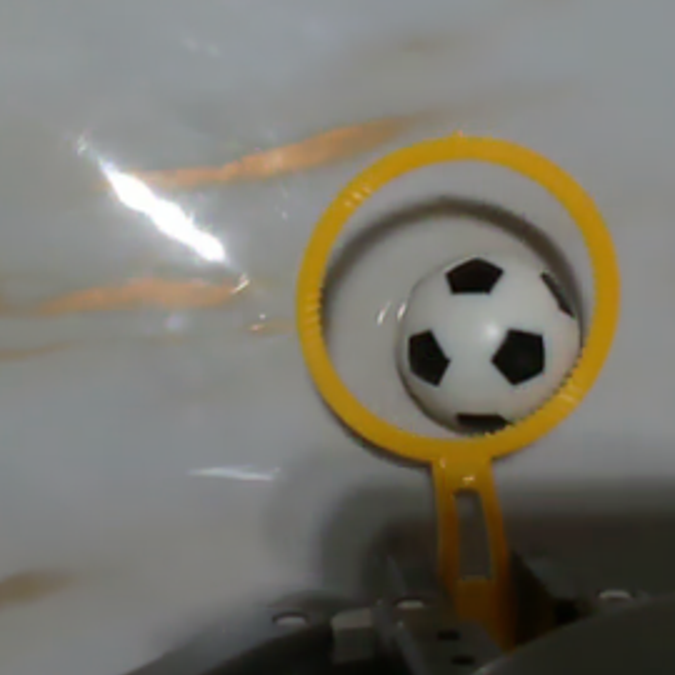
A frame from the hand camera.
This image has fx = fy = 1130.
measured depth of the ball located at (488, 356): 20.8 centimeters
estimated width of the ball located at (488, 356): 3.6 centimeters
